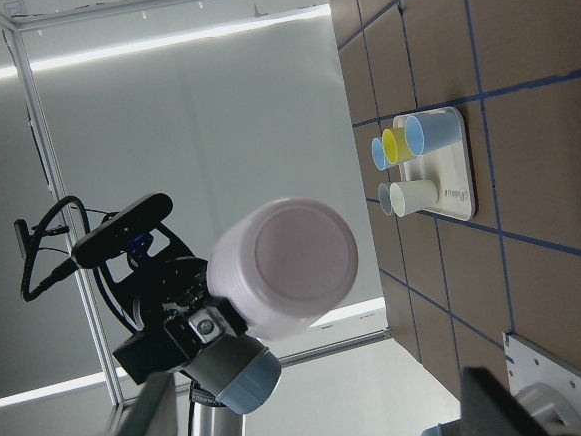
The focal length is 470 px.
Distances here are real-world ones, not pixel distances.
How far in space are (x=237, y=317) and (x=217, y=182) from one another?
1.642m

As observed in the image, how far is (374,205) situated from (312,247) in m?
1.147

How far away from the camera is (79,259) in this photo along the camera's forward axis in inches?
13.84

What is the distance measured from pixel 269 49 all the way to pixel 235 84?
0.197 metres

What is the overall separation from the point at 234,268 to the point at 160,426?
0.643ft

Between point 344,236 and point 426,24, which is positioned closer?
point 344,236

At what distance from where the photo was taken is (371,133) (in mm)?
1323

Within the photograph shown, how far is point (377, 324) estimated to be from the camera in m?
1.647

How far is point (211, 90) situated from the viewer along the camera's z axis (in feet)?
6.145

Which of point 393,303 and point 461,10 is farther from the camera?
point 393,303

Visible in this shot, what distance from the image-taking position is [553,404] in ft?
2.417

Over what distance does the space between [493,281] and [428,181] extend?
257 millimetres

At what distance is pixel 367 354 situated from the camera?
5.280 ft

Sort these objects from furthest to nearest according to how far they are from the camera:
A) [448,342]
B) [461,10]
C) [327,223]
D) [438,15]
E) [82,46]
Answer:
[82,46] > [448,342] > [438,15] > [461,10] > [327,223]

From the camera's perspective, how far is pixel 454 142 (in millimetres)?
869

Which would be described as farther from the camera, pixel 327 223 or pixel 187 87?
pixel 187 87

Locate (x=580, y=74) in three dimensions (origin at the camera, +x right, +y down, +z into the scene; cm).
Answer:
(35.6, -17.6, 57.4)

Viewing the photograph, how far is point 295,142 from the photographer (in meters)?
1.936

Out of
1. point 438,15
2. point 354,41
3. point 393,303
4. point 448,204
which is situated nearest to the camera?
point 438,15

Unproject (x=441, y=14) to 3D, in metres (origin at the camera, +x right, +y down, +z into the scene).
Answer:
(0.271, -0.366, 0.836)

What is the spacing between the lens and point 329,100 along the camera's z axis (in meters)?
1.942

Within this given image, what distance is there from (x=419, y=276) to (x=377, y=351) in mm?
501

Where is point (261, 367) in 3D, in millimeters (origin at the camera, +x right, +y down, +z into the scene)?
(-26, 132, 413)
